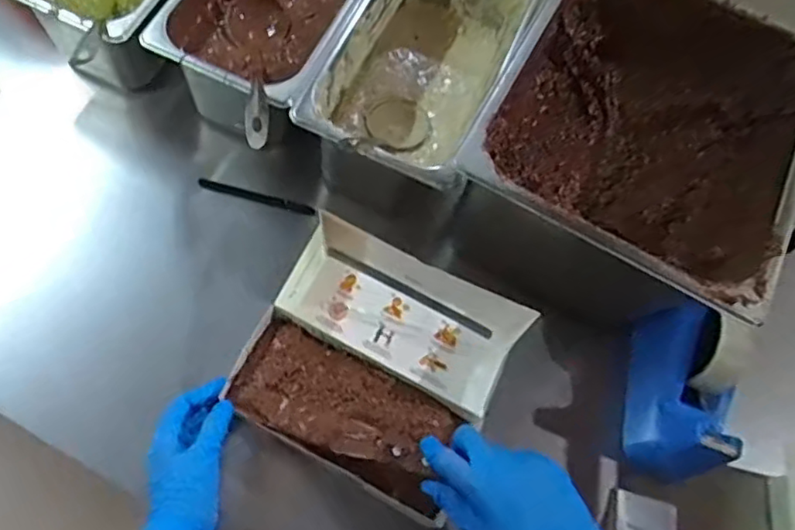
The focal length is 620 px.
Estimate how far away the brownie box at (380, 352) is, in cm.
57.8
